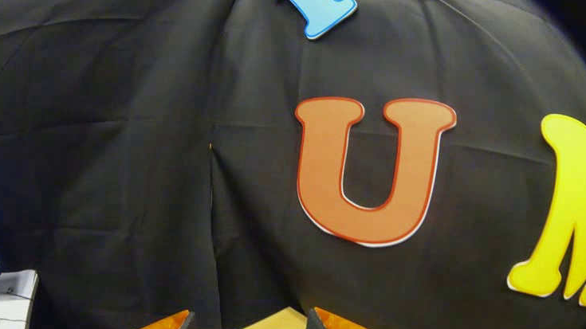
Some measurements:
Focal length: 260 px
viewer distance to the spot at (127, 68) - 53.0 cm
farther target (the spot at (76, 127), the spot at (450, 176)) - The spot at (76, 127)
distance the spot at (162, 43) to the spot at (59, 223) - 63.2 cm
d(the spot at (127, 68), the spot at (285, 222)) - 60.7 cm
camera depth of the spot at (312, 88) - 51.7 cm
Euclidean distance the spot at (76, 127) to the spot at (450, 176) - 80.5 cm
